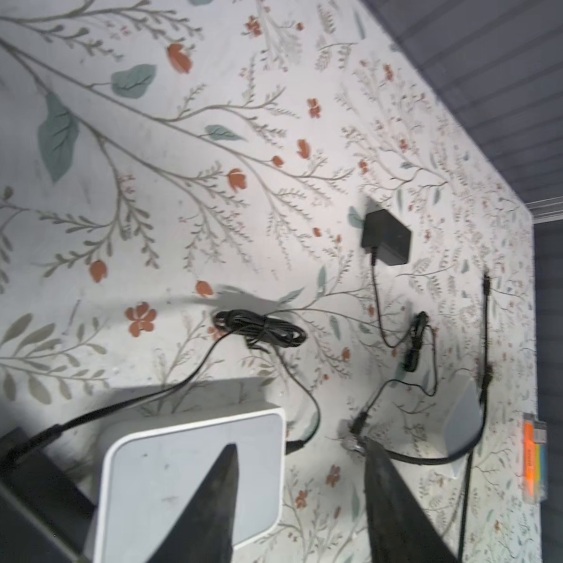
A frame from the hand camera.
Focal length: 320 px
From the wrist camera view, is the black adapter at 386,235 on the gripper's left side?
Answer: Nope.
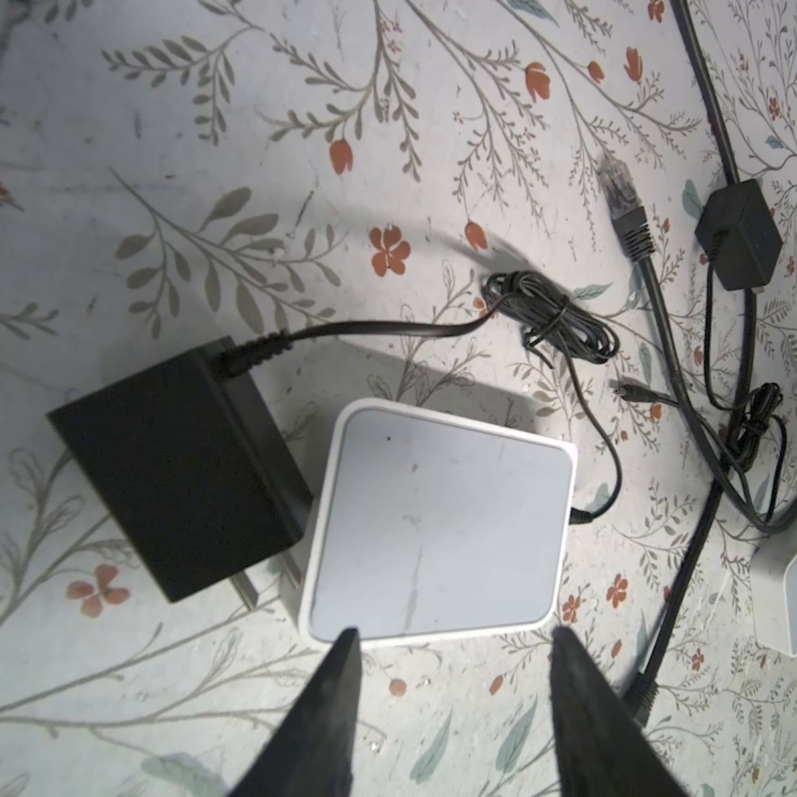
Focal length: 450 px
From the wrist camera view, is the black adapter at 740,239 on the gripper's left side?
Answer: Nope.
